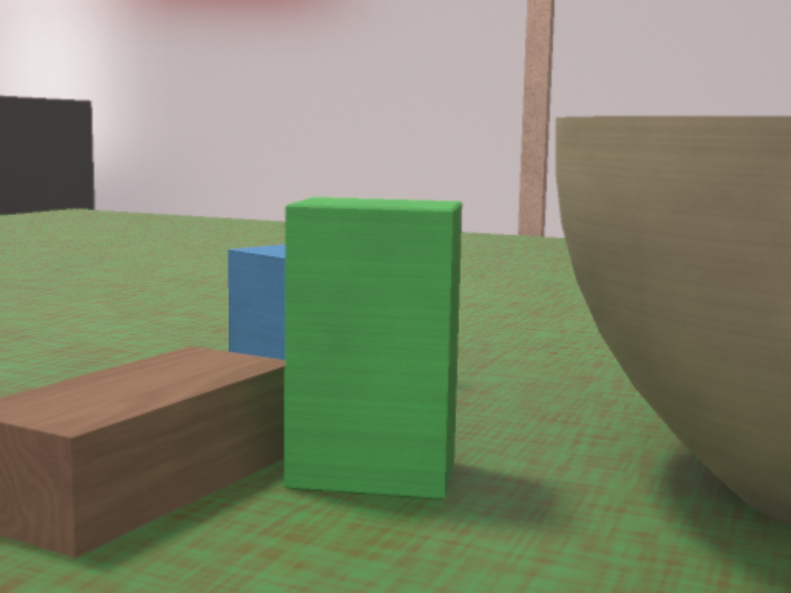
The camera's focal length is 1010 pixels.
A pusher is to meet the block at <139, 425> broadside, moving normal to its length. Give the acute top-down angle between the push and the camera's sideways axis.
Around 28°
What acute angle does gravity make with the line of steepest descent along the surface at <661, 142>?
Around 2°
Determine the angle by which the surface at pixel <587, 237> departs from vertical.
Around 14°
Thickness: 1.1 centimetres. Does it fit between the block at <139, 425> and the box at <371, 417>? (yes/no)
No
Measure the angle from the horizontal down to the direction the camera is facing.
Around 9°
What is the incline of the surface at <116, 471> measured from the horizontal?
Around 90°
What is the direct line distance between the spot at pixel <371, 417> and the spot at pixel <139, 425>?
Around 7.1 centimetres
